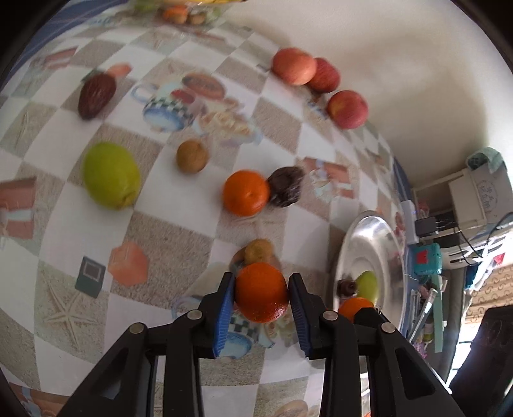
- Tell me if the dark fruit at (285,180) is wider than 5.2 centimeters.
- no
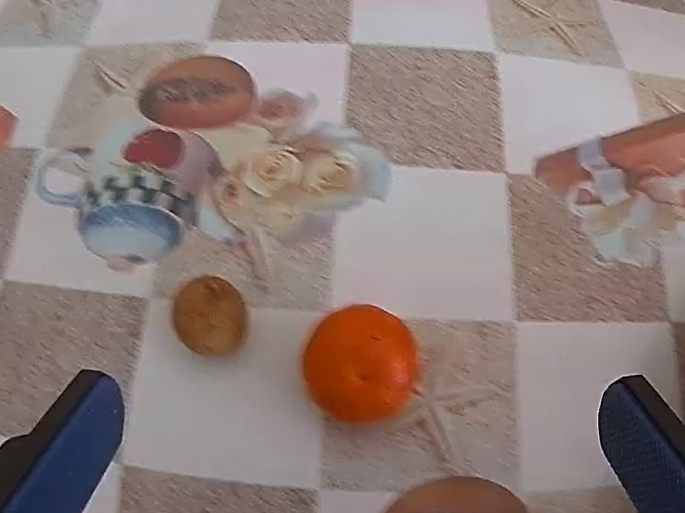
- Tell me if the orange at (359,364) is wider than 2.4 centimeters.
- yes
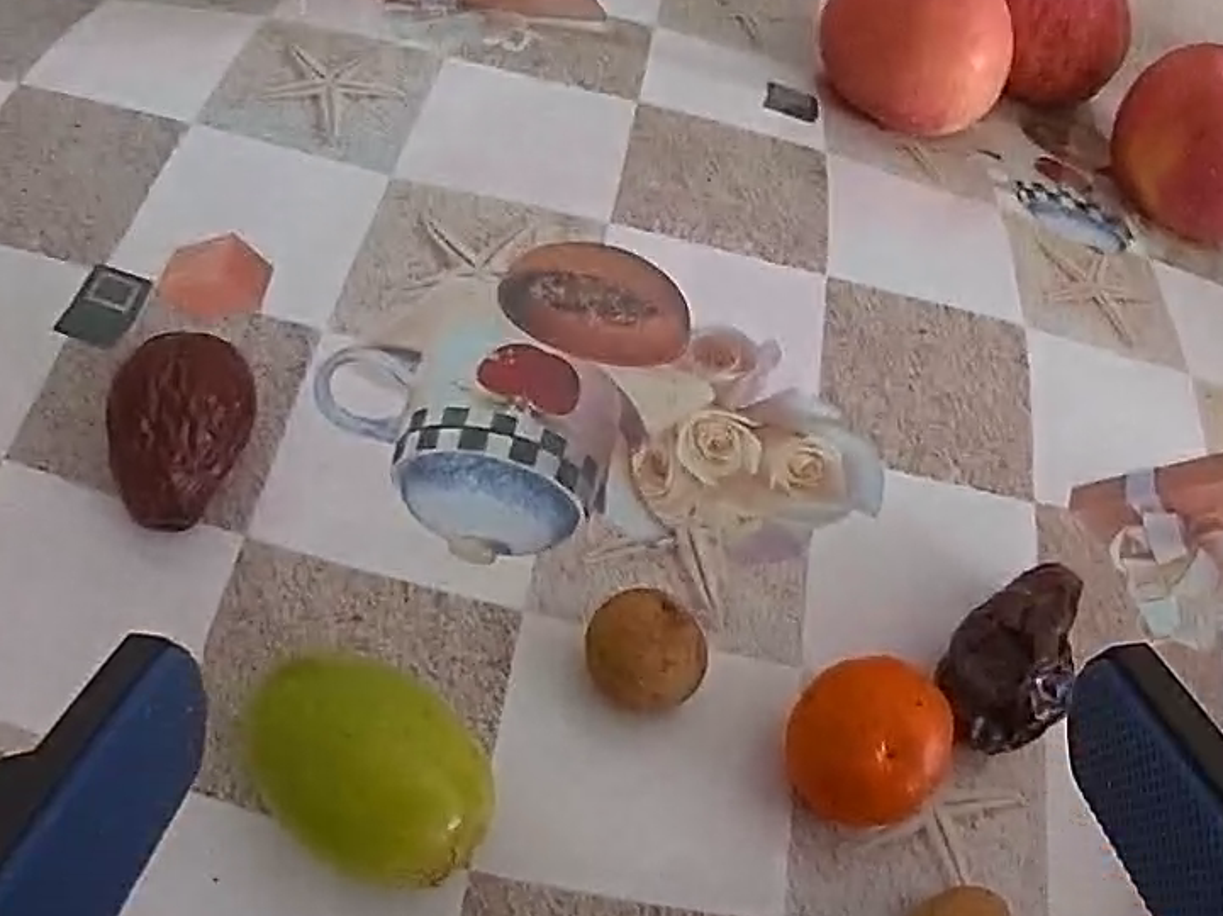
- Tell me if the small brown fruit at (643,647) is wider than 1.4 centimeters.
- yes
